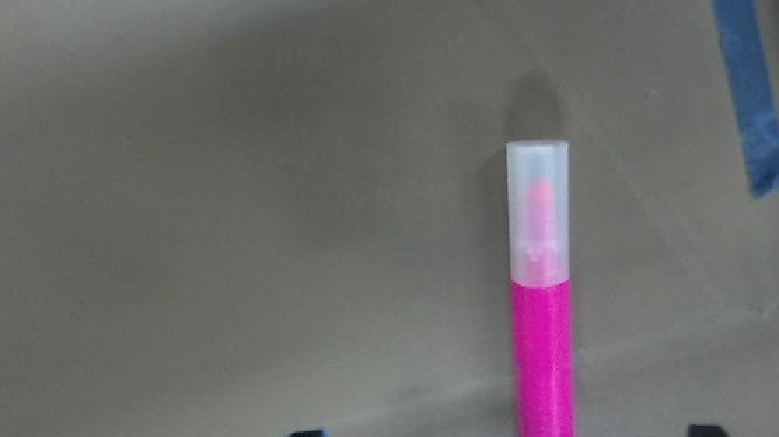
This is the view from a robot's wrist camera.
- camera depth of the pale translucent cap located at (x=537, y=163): 18.1 cm
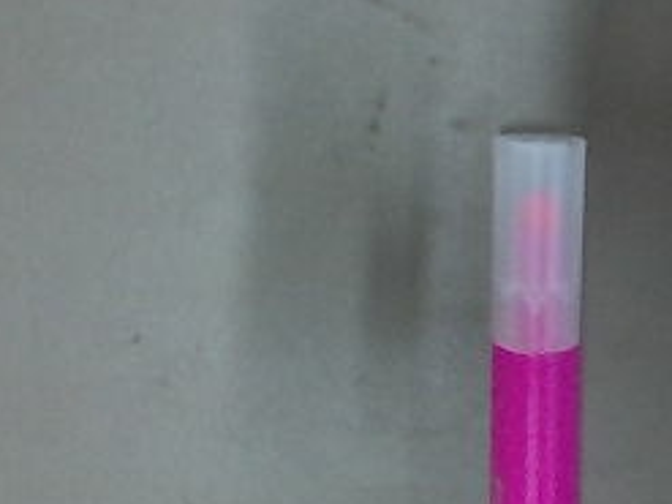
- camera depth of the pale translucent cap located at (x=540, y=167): 19.5 cm
